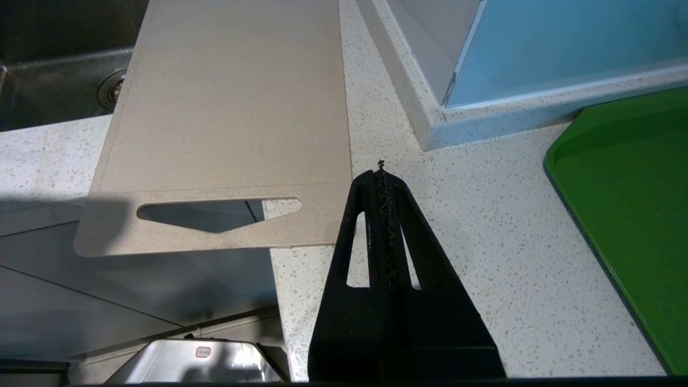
- farther target (the spot at column 250, row 365, the green tray seen at column 634, row 214): The spot at column 250, row 365.
- line length the green tray seen at column 634, row 214 to the spot at column 582, row 214: 6.1cm.
- the spot at column 153, row 325 camera distance: 92.5cm.
